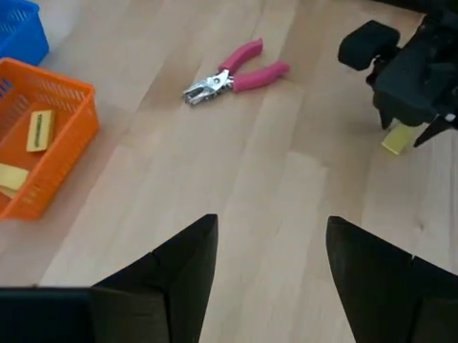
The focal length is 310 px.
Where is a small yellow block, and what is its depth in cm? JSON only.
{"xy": [399, 138], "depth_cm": 37.0}
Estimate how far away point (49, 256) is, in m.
0.297
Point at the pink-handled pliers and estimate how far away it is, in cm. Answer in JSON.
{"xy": [215, 85], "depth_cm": 38.0}
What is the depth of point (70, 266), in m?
0.295
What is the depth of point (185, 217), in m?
0.321
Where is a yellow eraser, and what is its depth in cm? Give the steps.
Pixel: (43, 118)
Endpoints: (28, 130), (52, 132)
Apparent span = √((52 − 28)² + (132 − 130)²) = 24 px
Physical span ≈ 2.5 cm
Distance from the camera = focal length × physical span ÷ apparent span = 310 × 2.5 ÷ 24 = 32.3 cm
